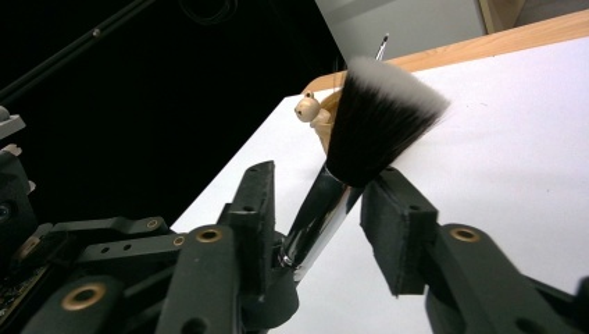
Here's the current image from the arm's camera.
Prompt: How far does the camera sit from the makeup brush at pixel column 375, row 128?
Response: The camera is 0.072 metres from the makeup brush at pixel column 375, row 128.

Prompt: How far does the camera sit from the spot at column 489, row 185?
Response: The camera is 0.242 metres from the spot at column 489, row 185.

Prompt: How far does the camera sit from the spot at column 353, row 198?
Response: The camera is 0.089 metres from the spot at column 353, row 198.

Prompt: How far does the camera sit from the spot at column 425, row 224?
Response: The camera is 0.069 metres from the spot at column 425, row 224.

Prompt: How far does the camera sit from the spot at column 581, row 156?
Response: The camera is 0.218 metres from the spot at column 581, row 156.

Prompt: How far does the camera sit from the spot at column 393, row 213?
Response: The camera is 0.074 metres from the spot at column 393, row 213.

